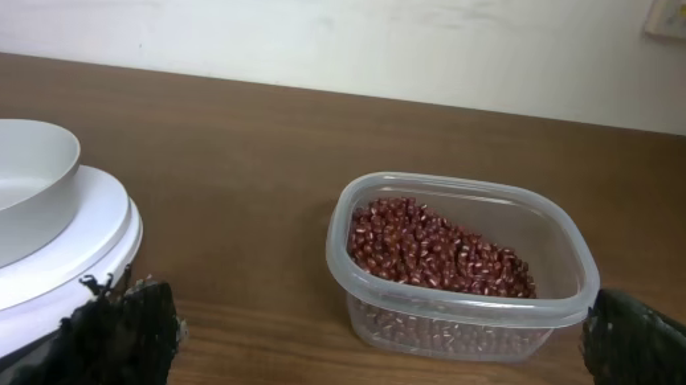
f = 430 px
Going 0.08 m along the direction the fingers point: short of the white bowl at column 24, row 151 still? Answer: yep
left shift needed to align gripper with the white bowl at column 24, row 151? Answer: yep
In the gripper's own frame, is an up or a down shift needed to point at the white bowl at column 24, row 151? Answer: down
